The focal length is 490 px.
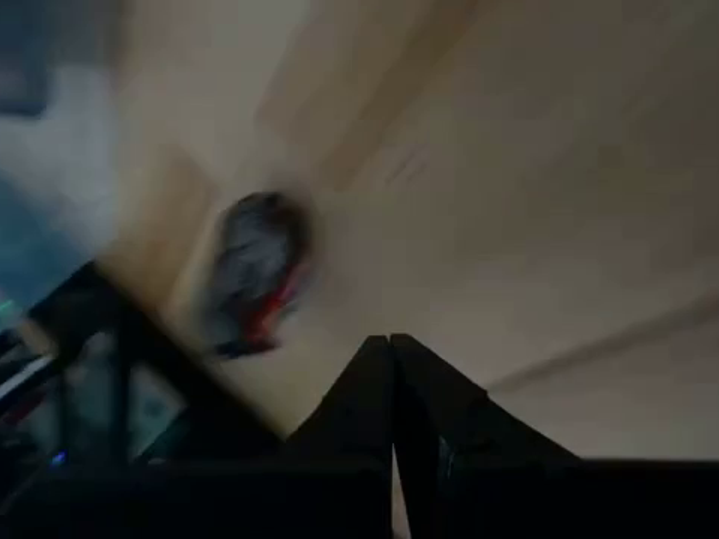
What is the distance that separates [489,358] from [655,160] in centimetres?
6.2

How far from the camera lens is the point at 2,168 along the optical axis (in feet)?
0.647

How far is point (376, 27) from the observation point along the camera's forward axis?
9.0cm

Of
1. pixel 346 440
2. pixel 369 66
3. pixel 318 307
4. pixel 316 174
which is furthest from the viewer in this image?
pixel 318 307

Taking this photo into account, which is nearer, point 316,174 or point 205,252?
point 316,174

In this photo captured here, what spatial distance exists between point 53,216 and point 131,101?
0.316 ft

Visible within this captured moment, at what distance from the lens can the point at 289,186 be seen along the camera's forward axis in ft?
0.408

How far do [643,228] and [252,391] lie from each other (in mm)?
161

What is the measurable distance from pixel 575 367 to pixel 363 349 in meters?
0.054

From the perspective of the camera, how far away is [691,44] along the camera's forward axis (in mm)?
71

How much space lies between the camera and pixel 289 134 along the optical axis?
114 millimetres

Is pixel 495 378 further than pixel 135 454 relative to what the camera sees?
No

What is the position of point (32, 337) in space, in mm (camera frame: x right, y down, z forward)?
(-144, 30, 204)

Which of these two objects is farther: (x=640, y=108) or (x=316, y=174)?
(x=316, y=174)

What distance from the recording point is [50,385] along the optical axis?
0.203m

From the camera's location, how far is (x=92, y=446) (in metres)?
0.202

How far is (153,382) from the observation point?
0.204 m

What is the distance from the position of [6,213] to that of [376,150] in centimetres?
19.4

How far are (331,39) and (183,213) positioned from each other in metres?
0.082

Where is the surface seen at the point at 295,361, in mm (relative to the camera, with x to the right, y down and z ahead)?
(-23, 33, 173)

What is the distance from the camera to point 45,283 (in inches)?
8.18

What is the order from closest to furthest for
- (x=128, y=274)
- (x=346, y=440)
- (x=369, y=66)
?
(x=346, y=440) < (x=369, y=66) < (x=128, y=274)

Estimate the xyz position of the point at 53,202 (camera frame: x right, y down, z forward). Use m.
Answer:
(-0.126, -0.027, 0.192)
